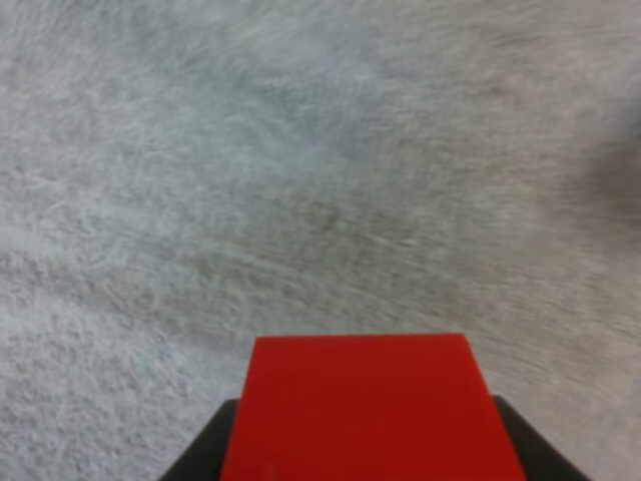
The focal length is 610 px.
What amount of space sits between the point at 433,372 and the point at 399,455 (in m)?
0.02

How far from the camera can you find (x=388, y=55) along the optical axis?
18.4cm

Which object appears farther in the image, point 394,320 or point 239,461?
point 394,320

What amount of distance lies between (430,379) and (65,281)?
13.9 centimetres

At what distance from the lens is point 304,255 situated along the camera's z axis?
200 millimetres

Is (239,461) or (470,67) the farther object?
(470,67)

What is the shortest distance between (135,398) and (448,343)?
0.14m

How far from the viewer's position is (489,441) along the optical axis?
0.08m

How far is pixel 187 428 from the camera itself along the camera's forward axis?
0.703 ft

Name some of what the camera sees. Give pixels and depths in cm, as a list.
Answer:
- red cube [366, 402]: 9.1 cm

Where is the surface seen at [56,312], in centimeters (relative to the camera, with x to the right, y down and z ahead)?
(-8.6, 2.0, 19.6)

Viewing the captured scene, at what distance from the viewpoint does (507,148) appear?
0.648ft

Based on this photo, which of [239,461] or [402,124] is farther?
[402,124]

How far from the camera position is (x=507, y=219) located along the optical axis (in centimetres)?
20.6

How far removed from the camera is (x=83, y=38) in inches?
6.78

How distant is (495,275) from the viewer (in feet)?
0.69

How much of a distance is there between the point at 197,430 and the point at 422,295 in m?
0.09

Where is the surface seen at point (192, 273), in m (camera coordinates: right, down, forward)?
(-0.044, 0.008, 0.198)
